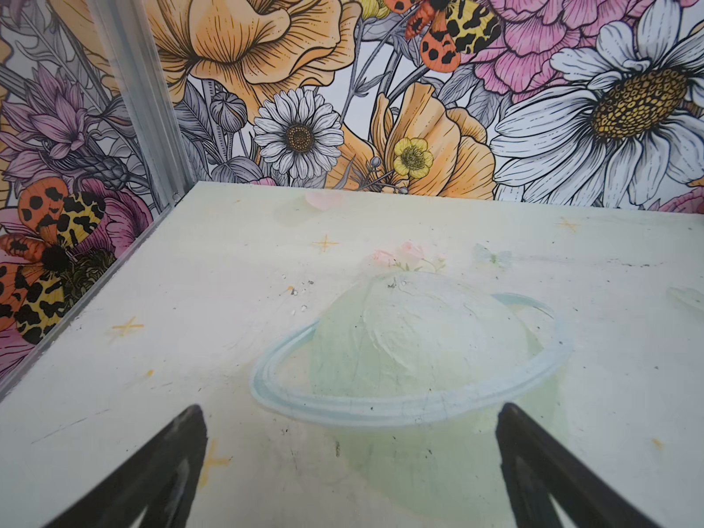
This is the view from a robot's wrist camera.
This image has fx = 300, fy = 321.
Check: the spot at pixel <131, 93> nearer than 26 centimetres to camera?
nope
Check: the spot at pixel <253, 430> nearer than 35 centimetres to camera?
yep
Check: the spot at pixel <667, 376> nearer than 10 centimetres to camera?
nope
